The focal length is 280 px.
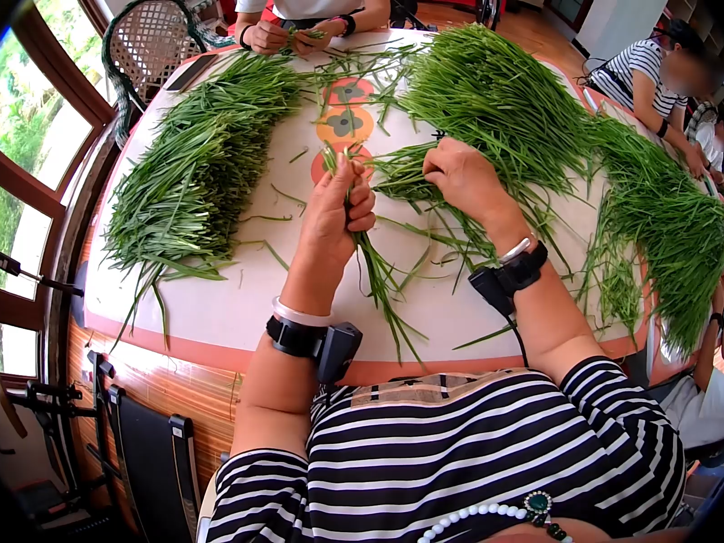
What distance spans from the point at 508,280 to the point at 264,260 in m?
0.32

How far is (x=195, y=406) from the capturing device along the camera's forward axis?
96.2 centimetres

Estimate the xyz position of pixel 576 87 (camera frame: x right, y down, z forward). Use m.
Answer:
(0.921, -0.775, 0.710)

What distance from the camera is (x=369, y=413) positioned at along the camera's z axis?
0.764 ft

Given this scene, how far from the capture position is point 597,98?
0.45 m

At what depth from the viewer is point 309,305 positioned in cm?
28.4

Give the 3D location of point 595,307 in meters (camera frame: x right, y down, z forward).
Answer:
(0.390, 0.066, 0.340)

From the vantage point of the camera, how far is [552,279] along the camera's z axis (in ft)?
0.88

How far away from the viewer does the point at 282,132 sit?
1.380 feet

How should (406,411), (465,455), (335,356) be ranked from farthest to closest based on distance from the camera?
(335,356), (406,411), (465,455)

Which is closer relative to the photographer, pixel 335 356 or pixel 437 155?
pixel 335 356

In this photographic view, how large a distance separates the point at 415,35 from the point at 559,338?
0.73 m

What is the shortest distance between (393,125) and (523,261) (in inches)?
11.88

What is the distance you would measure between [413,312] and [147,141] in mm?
678

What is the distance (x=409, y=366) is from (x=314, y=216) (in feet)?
0.70

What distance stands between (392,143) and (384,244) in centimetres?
17.3

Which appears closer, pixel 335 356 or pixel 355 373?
pixel 335 356

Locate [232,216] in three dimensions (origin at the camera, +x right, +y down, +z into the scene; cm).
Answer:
(-19.1, -7.9, 36.9)

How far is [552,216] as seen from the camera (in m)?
0.37

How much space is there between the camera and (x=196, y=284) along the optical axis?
36.3cm

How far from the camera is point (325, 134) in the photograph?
1.364 ft

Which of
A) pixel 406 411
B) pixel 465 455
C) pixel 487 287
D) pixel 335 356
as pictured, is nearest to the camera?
pixel 465 455

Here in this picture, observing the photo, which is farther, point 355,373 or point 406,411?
point 355,373
